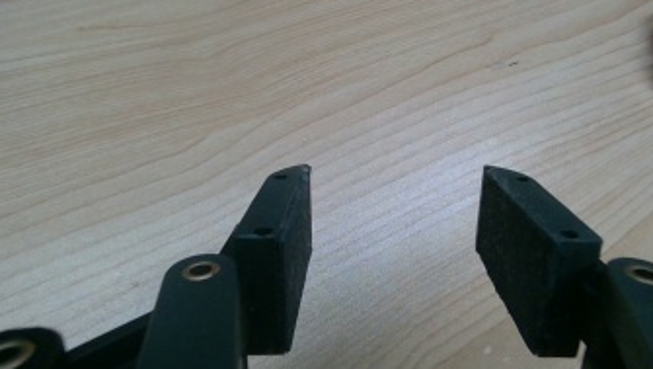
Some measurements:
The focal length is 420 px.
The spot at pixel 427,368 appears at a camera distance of 131 millimeters.
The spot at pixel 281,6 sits 233 millimeters from the camera.
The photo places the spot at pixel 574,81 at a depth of 205 millimeters.
